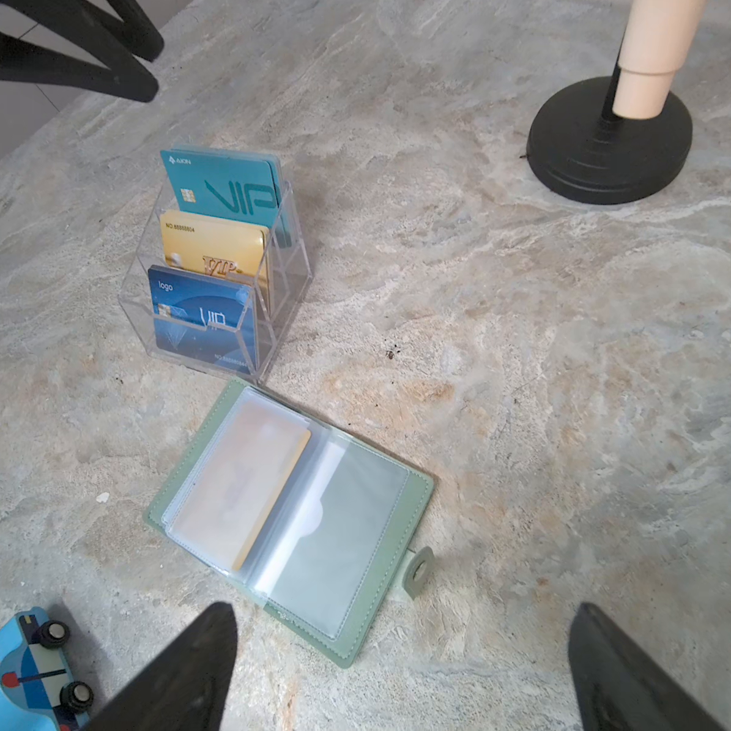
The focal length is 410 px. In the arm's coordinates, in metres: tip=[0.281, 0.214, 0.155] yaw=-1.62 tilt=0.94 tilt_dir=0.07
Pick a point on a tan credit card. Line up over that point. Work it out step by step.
Tan credit card: at (241, 487)
Spot straight below the gripper: (434, 620)
Offset right in the image ≈ -0.114 m
Offset up in the image ≈ 0.069 m
Image right, in the arm's axes = (cos(yaw), sin(yaw)) = (cos(-1.62), sin(-1.62)) = (-0.049, -0.999)
Image up, in the arm's axes = (-sin(yaw), cos(yaw)) = (0.999, -0.049)
Move = offset right × image right + offset up × image up = -0.114 × (-0.049, -0.999) + 0.069 × (0.999, -0.049) = (0.075, 0.111) m
Target = tip + move = (0.281, 0.214) + (0.075, 0.111) = (0.356, 0.325) m
Length of the move = √(0.075² + 0.111²) = 0.134 m
Lined up to begin with (within 0.02 m)? 0.134 ≥ 0.02, so no
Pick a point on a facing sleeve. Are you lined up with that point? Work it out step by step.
Facing sleeve: at (336, 543)
Spot straight below the gripper: (434, 620)
Offset right in the image ≈ -0.054 m
Offset up in the image ≈ 0.037 m
Image right, in the arm's axes = (cos(yaw), sin(yaw)) = (cos(-1.62), sin(-1.62)) = (-0.049, -0.999)
Image up, in the arm's axes = (-sin(yaw), cos(yaw)) = (0.999, -0.049)
Move = offset right × image right + offset up × image up = -0.054 × (-0.049, -0.999) + 0.037 × (0.999, -0.049) = (0.040, 0.052) m
Target = tip + move = (0.281, 0.214) + (0.040, 0.052) = (0.321, 0.266) m
Length of the move = √(0.040² + 0.052²) = 0.066 m
Lined up (within 0.02 m)? 0.066 ≥ 0.02, so no
